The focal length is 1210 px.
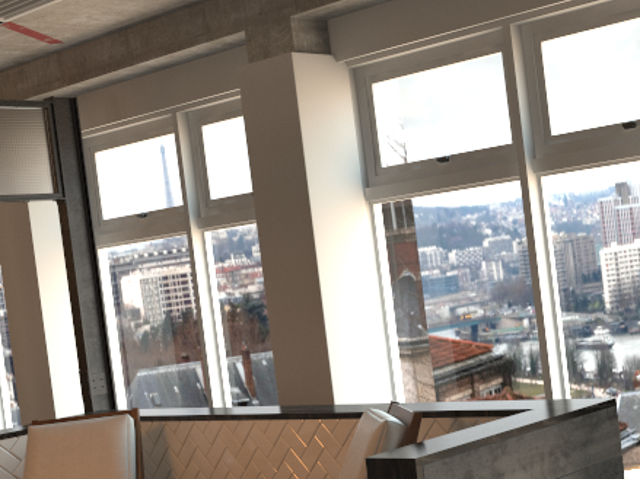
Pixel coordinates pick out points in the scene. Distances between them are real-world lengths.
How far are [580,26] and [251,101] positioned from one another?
1994 mm

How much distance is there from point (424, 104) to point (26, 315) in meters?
3.59

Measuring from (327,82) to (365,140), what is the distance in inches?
16.1

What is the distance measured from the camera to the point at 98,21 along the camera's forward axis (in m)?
7.63

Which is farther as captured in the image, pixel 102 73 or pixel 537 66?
pixel 102 73

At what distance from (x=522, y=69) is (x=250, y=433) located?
2268mm

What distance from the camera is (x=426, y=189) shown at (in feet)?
21.9

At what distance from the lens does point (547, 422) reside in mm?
4435

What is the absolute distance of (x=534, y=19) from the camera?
6041 mm

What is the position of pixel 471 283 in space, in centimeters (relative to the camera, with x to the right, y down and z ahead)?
(82, 23, 654)

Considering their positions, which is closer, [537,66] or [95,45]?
[537,66]

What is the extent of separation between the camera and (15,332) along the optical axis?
907 cm

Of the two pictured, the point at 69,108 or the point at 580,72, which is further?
the point at 69,108

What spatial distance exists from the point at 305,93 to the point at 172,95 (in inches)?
61.1

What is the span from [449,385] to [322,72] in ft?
6.13

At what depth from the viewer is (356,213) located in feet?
22.7

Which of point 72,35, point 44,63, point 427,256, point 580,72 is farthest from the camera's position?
point 44,63

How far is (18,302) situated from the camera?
29.6 feet

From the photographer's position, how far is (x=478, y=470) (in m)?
4.16

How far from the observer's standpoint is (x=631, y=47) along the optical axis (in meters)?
5.70

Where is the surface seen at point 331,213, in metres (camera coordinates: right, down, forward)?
(0.08, -0.14, 6.81)

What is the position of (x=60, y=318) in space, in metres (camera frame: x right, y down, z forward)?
(-1.72, 0.55, 8.87)

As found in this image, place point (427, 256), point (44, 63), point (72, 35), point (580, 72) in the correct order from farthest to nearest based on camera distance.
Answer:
point (44, 63), point (72, 35), point (427, 256), point (580, 72)
